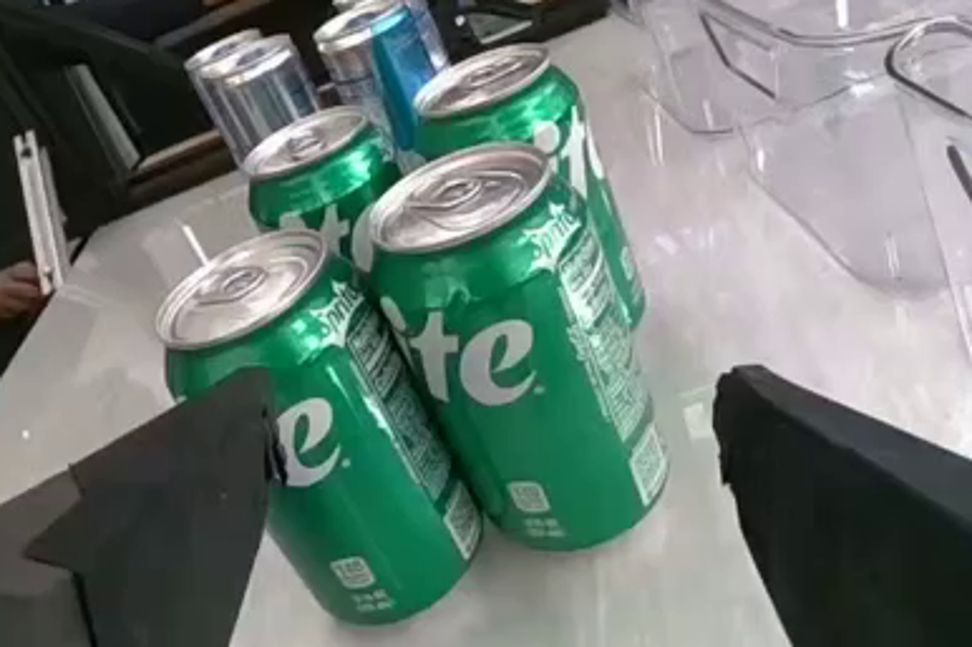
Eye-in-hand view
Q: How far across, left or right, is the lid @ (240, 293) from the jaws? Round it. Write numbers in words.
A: Left by six centimetres
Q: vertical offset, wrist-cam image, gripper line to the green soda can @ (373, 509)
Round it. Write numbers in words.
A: Down by nine centimetres
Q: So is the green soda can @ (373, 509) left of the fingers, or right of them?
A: Left
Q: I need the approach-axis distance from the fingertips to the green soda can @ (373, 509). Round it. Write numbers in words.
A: Ten centimetres
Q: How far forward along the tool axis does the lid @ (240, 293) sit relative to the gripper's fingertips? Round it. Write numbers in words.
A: Eleven centimetres
